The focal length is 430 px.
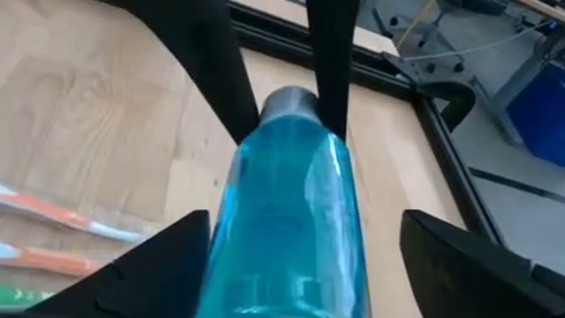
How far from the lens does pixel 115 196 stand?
11.71 inches

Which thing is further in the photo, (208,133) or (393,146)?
(393,146)

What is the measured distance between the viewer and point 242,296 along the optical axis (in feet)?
0.264

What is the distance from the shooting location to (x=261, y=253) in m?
0.086

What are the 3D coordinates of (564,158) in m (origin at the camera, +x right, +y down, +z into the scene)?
(1.755, -0.005, 2.724)

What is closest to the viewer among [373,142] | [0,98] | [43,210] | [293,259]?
[293,259]

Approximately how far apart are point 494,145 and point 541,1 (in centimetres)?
83.3

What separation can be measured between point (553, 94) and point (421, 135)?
8.611 feet

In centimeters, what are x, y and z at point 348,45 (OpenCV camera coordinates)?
(1.8, -3.1, 11.9)

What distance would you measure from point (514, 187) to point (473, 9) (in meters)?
1.242

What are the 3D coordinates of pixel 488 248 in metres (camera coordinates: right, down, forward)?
(0.039, 0.017, 0.083)

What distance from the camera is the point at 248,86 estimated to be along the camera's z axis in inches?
5.36

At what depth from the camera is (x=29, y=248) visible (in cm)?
24.6

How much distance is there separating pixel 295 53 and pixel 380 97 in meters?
0.128

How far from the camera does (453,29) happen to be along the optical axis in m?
3.370

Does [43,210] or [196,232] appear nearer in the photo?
[196,232]

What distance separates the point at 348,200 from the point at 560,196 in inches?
112.29

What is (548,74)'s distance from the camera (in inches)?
107.79

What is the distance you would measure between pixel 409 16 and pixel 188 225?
11.881 feet

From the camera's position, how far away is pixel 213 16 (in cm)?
11.8

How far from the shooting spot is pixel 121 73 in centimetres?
39.0

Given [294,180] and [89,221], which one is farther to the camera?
[89,221]

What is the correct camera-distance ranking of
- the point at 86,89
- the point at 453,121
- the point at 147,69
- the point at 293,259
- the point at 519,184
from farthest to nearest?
the point at 519,184
the point at 453,121
the point at 147,69
the point at 86,89
the point at 293,259
